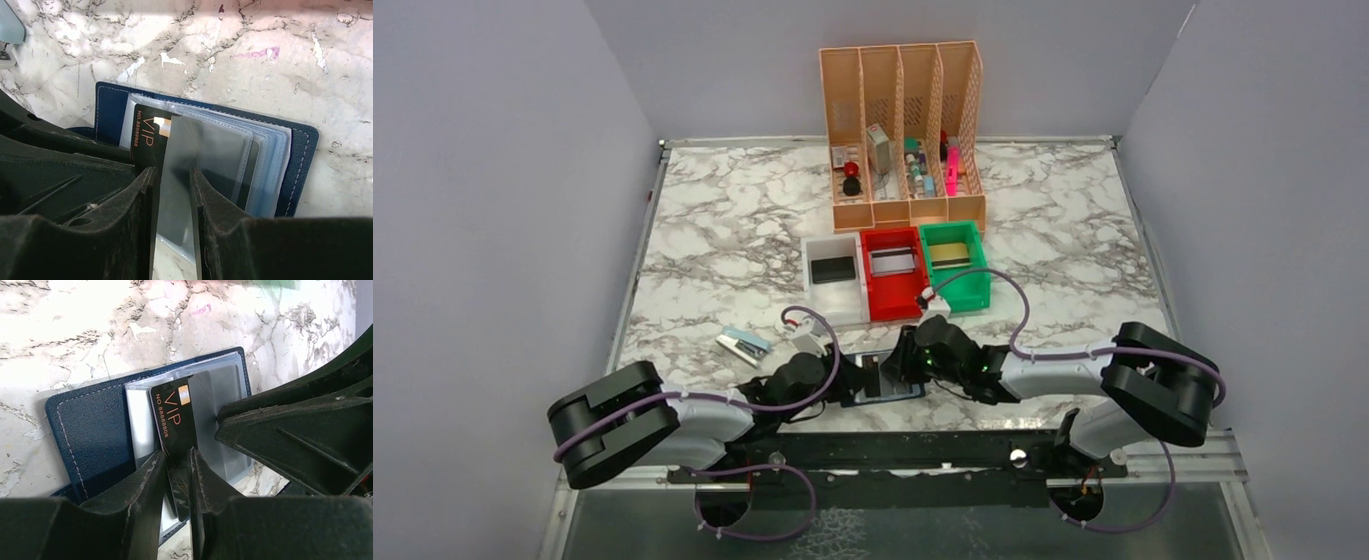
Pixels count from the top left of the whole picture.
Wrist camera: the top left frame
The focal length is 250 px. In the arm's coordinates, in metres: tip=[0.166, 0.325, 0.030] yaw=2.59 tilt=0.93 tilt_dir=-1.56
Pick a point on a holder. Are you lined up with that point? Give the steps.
Holder: at (298, 151)
Going straight down, the gripper lands at: (185, 169)
Error right in the picture ≈ 0.064 m
Error up in the picture ≈ 0.016 m
Picture right, in the arm's axes = (cos(yaw), sin(yaw)) = (cos(2.59), sin(2.59)) = (-0.852, 0.524)
Picture up, in the arm's axes = (-sin(yaw), cos(yaw)) = (-0.524, -0.852)
Move = error right × picture right + error up × picture up = 0.064 × (-0.852, 0.524) + 0.016 × (-0.524, -0.852) = (-0.063, 0.020) m
Target = tip + move = (0.166, 0.325) + (-0.063, 0.020) = (0.103, 0.345) m
Length of the move = √((-0.063)² + 0.020²) = 0.066 m
Lined up (within 0.02 m)? 0.066 ≥ 0.02, so no
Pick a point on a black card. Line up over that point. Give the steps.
Black card: at (147, 140)
Going straight down, the gripper lands at: (185, 169)
Error right in the picture ≈ -0.029 m
Error up in the picture ≈ 0.017 m
Picture right, in the arm's axes = (cos(yaw), sin(yaw)) = (cos(2.59), sin(2.59)) = (-0.852, 0.524)
Picture up, in the arm's axes = (-sin(yaw), cos(yaw)) = (-0.524, -0.852)
Move = error right × picture right + error up × picture up = -0.029 × (-0.852, 0.524) + 0.017 × (-0.524, -0.852) = (0.016, -0.030) m
Target = tip + move = (0.166, 0.325) + (0.016, -0.030) = (0.182, 0.295) m
Length of the move = √(0.016² + (-0.030)²) = 0.034 m
Already lined up (within 0.02 m)? 0.034 ≥ 0.02, so no
